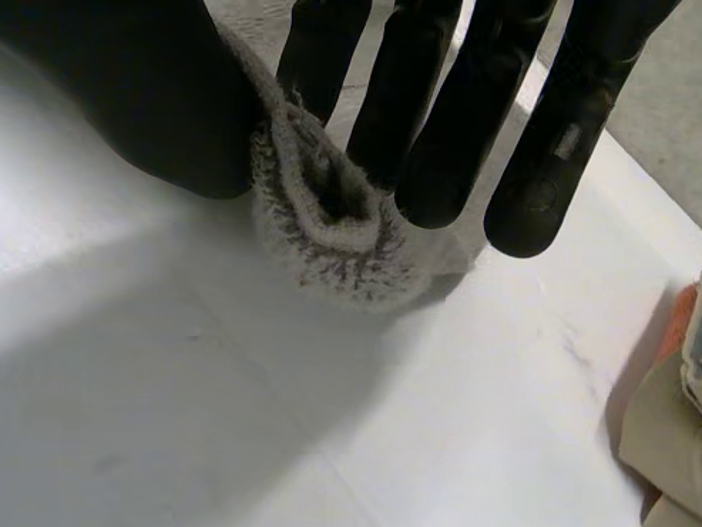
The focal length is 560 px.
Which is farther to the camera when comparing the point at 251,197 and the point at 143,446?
the point at 251,197

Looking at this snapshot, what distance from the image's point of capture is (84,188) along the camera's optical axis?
177mm

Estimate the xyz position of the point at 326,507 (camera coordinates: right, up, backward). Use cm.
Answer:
(-0.7, -7.0, -16.3)

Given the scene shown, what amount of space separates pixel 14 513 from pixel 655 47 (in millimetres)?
622

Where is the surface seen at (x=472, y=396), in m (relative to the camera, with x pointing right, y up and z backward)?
(0.048, -0.052, -0.223)

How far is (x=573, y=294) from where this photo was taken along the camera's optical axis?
318 mm

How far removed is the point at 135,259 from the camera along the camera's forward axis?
17.3cm

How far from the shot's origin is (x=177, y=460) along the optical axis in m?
0.15

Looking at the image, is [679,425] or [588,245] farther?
[588,245]

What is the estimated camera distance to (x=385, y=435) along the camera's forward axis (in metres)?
0.19

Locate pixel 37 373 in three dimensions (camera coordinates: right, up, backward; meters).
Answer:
(-0.078, -0.027, -0.139)

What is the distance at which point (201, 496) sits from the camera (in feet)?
0.48

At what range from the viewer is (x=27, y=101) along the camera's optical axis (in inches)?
7.23

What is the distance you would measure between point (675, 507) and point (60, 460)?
22.5cm

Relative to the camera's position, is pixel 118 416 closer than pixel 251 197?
Yes

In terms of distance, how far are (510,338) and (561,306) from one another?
6.1cm

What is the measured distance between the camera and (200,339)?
0.17m

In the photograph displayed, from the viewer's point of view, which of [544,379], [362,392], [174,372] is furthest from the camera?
[544,379]

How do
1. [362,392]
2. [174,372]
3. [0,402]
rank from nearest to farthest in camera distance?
[0,402]
[174,372]
[362,392]

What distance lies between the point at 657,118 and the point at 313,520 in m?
0.56

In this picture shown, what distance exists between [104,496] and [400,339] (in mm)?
118

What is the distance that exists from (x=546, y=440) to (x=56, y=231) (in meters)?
0.20

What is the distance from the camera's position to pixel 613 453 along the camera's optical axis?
253 mm
